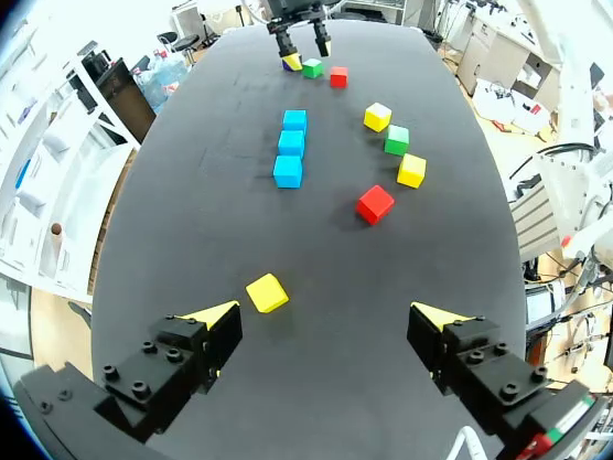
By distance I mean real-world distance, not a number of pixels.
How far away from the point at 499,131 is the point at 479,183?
1773mm

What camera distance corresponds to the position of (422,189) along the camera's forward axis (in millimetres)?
285

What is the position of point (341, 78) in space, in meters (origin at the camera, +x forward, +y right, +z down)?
(0.355, 0.059, -0.275)

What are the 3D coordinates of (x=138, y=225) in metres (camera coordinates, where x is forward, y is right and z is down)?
(0.303, -0.272, -0.004)

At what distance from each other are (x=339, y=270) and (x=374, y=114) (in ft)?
0.756

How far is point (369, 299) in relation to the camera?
0.794ft

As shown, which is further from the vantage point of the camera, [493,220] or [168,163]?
[168,163]

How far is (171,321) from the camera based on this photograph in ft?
0.243

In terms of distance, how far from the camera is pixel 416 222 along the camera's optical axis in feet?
0.883

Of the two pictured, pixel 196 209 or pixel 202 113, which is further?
pixel 202 113

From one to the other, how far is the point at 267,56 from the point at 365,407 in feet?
2.252

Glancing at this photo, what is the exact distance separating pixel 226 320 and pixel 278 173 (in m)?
0.213

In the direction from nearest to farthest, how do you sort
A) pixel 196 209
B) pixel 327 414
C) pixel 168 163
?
pixel 327 414 < pixel 196 209 < pixel 168 163

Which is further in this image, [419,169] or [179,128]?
[179,128]

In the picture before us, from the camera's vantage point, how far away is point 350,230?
0.274 meters

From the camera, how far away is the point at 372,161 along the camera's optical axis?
1.005ft

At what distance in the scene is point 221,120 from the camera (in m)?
0.364

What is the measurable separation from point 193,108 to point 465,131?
0.533 m

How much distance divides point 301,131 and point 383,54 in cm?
36.9

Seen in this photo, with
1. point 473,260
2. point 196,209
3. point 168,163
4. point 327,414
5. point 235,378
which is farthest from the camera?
point 168,163

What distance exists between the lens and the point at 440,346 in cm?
6.7

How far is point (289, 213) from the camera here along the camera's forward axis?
11.35 inches

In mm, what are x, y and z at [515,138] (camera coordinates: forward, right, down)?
(1236, 1742, -760)
